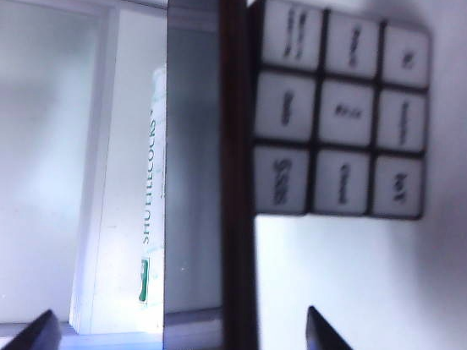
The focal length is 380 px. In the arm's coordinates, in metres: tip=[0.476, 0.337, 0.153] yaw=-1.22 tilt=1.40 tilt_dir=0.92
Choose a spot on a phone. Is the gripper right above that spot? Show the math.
Phone: at (237, 174)
Where the gripper would land: (421, 323)
Offset right in the picture ≈ 0.025 m (as if seen from straight overhead; perspective puts the point's pixel left of the landing spot)
Offset up in the picture ≈ 0.028 m
Picture right, in the arm's axes = (cos(yaw), sin(yaw)) = (cos(-1.22), sin(-1.22)) = (0.344, -0.939)
Picture up, in the arm's axes = (-sin(yaw), cos(yaw)) = (0.939, 0.344)
Move = offset right × picture right + offset up × picture up = 0.025 × (0.344, -0.939) + 0.028 × (0.939, 0.344) = (0.035, -0.014) m
Goal = tip + move = (0.476, 0.337) + (0.035, -0.014) = (0.511, 0.323) m
Distance to move = √(0.035² + (-0.014)²) = 0.038 m
Lined up (within 0.02 m)? 0.038 ≥ 0.02, so no
